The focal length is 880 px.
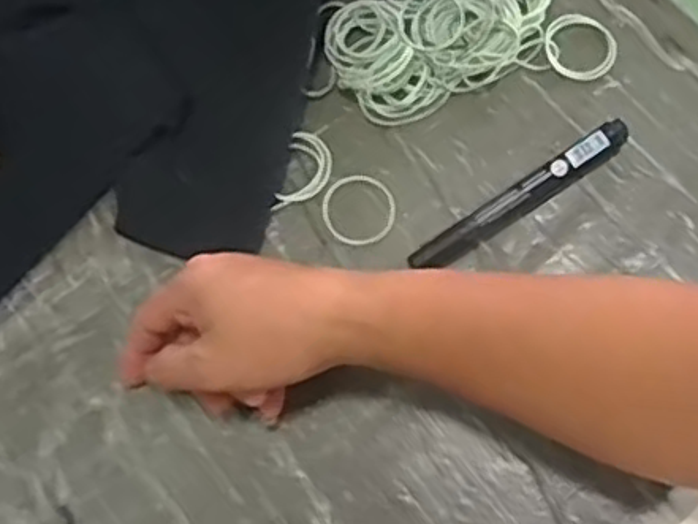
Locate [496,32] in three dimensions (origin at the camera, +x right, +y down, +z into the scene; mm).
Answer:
(87, -135, 504)

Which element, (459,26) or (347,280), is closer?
(347,280)

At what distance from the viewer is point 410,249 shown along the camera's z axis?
50.0 centimetres

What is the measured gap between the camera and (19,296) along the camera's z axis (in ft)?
1.738

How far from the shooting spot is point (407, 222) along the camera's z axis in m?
0.505

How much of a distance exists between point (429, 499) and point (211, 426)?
0.121 metres

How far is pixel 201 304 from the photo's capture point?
445 mm

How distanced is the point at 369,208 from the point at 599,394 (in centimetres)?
19.3

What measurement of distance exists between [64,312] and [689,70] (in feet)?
1.241

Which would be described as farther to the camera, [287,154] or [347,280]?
[287,154]

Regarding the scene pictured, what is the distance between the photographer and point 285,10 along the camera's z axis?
51.8 cm

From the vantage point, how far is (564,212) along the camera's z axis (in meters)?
0.485

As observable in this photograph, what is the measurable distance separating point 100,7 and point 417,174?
0.691 feet

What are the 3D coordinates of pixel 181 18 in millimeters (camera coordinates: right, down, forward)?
(-95, -143, 532)

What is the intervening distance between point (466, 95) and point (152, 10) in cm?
18.9

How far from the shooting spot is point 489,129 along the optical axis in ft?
1.668

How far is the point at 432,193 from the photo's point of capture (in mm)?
507

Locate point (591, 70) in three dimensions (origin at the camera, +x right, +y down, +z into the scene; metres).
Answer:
(0.144, -0.114, 0.502)

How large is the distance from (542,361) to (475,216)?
0.415 feet

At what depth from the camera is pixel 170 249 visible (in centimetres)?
52.4
